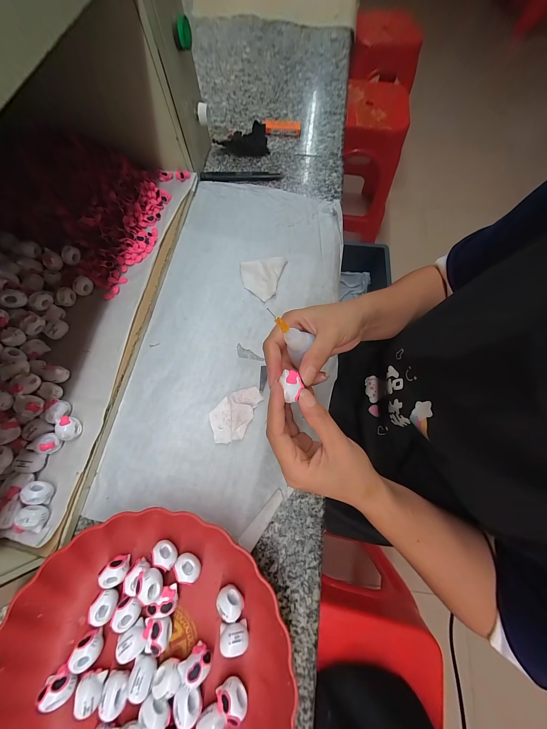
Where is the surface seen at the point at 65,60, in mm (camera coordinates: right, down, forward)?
(-285, -417, 338)

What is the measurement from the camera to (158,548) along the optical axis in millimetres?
241

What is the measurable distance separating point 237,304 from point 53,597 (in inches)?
14.16

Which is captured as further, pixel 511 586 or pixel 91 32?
pixel 91 32

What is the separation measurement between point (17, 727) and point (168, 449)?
0.230 meters

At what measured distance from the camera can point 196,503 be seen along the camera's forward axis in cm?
26.9

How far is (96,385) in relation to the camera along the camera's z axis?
0.971 feet

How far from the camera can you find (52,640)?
0.229 m

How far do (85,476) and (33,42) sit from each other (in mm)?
693

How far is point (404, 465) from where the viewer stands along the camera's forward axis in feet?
1.008

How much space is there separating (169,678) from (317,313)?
341 mm

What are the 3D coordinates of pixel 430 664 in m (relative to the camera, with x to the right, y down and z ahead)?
(0.269, 0.512, 0.421)

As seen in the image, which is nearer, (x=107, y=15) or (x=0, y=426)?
(x=0, y=426)

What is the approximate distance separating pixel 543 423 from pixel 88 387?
0.421 meters

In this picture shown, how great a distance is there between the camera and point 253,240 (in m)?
0.386

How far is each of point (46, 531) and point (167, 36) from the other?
0.575 meters

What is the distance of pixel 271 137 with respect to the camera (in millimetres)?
491

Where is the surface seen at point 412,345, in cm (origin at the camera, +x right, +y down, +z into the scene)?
(15.1, -2.1, 26.7)

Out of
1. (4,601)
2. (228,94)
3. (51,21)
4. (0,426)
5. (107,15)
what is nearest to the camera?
(4,601)

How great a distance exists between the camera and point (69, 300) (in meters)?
0.327

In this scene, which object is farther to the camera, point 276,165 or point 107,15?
point 276,165

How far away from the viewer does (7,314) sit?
28.4 cm

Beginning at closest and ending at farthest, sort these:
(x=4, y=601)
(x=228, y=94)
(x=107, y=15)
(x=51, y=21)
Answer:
(x=4, y=601) < (x=107, y=15) < (x=51, y=21) < (x=228, y=94)
